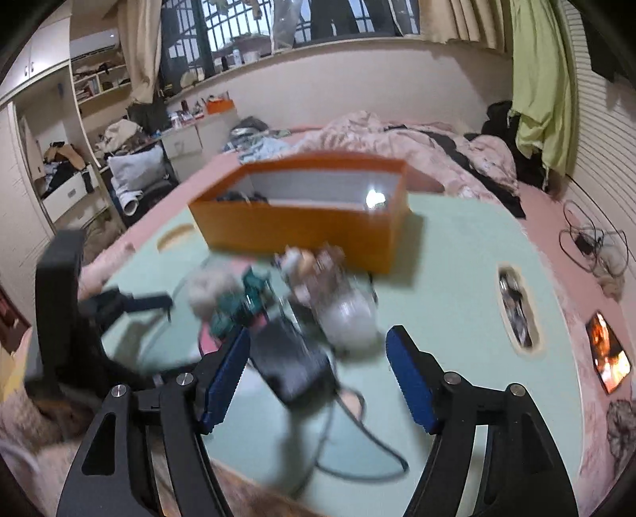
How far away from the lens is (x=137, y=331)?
0.20 meters

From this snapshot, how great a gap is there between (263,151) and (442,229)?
112.3cm

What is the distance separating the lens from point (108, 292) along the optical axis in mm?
188

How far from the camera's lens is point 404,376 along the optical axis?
0.09 meters

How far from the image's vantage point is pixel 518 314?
0.492 ft

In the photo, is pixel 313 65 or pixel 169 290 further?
pixel 313 65

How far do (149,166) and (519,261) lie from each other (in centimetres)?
185.4

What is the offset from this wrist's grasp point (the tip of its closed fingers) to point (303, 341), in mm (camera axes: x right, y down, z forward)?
(-9, 9, 15)

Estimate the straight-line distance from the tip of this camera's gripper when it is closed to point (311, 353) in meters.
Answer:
0.02

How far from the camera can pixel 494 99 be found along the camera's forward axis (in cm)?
80.8

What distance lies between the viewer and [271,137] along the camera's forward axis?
133.3cm

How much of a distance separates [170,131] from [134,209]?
563 mm

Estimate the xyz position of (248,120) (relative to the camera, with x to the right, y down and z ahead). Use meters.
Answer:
(-0.448, -0.963, 1.359)

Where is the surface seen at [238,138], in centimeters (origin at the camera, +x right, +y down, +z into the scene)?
(-50.5, -83.0, 138.2)

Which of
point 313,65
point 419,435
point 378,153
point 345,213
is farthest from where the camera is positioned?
point 313,65

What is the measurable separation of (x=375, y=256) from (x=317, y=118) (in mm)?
1422

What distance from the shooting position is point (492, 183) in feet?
1.85

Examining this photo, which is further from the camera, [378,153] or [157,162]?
[157,162]

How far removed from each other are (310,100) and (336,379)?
1.53 m

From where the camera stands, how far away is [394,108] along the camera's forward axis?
1112mm

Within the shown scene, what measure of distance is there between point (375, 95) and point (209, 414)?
1483 millimetres

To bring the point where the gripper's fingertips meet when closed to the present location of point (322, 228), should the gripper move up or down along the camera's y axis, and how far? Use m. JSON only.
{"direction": "up", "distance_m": 0.068}

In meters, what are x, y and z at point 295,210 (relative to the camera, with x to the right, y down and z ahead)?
(-0.018, -0.047, 0.200)

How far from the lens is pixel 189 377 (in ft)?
0.23

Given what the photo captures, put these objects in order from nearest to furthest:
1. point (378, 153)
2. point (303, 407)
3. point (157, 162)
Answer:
point (303, 407) → point (378, 153) → point (157, 162)

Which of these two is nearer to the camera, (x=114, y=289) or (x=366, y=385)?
(x=366, y=385)

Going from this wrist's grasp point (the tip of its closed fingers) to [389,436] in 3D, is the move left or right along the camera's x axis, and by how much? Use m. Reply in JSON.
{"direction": "right", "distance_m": 0.041}
